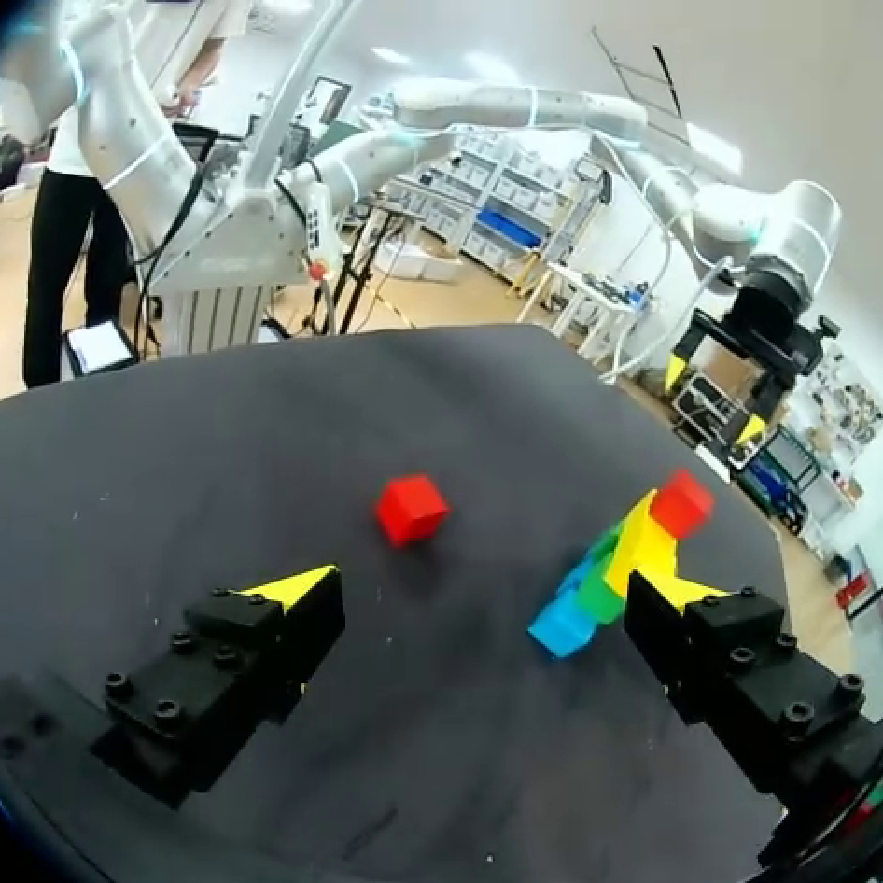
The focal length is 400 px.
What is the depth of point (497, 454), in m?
0.376
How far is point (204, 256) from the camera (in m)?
0.400
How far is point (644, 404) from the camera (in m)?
3.647
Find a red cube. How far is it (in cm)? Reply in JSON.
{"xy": [409, 508], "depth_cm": 23.4}
